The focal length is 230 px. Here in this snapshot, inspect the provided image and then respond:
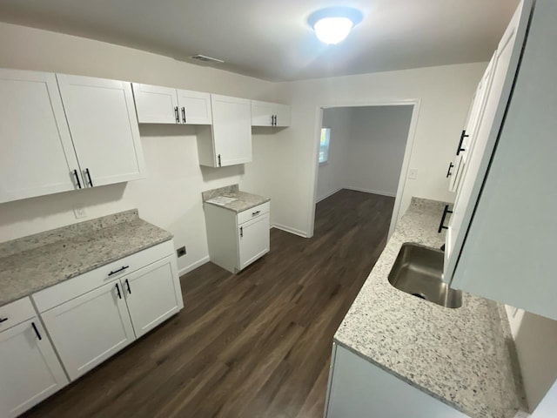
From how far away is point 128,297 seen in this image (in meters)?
1.77

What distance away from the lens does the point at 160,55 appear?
2.13 meters

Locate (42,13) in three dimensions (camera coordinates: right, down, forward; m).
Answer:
(-1.37, -1.13, 1.31)

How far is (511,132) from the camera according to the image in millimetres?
497

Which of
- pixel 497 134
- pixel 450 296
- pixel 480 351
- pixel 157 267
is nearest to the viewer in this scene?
pixel 497 134

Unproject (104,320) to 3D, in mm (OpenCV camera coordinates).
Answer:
(-1281, 819, 1671)

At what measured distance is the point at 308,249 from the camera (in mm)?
3482

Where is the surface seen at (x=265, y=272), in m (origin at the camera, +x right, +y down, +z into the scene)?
(-0.16, 0.82, 2.93)

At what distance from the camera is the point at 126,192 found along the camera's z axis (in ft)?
7.02

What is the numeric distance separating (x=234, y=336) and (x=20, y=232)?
1.81 metres

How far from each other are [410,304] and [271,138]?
308 centimetres

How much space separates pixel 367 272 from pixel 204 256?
7.13ft

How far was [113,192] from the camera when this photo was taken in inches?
80.7

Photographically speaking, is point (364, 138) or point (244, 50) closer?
point (244, 50)

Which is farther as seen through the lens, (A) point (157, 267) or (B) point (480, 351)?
(A) point (157, 267)

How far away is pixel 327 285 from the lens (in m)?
2.71

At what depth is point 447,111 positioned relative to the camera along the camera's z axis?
235cm

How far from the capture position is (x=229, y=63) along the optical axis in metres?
2.38

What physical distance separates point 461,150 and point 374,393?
1.51 meters

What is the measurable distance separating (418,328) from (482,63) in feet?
8.33

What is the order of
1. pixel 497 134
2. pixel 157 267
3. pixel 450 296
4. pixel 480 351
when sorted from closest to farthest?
pixel 497 134 < pixel 480 351 < pixel 450 296 < pixel 157 267

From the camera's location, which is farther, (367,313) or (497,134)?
(367,313)

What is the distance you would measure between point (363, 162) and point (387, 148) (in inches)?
27.2
